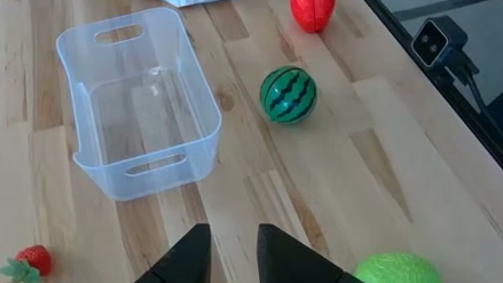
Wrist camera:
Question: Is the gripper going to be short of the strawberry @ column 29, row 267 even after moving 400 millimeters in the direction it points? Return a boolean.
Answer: False

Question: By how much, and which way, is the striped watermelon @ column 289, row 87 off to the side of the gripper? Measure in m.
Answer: 0.076 meters right, approximately.

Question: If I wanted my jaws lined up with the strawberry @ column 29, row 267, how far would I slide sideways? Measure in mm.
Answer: That's 170 millimeters left.

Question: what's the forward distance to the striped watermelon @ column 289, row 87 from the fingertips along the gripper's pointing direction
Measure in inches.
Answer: 12.1 inches.

